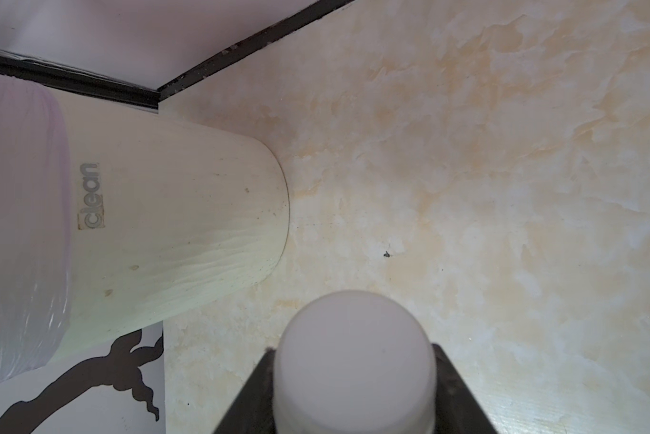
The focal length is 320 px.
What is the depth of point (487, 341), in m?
0.30
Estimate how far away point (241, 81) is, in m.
0.52
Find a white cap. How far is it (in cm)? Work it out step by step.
Position in the image: (322, 415)
Edge pixels: (273, 385), (435, 385)
Size in the image = 435 − 273 = 162 px
Actual size ≈ 3.6 cm
Depth = focal length × actual size ÷ size in the image = 320 × 3.6 ÷ 162 = 7.1 cm
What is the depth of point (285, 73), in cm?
46.2
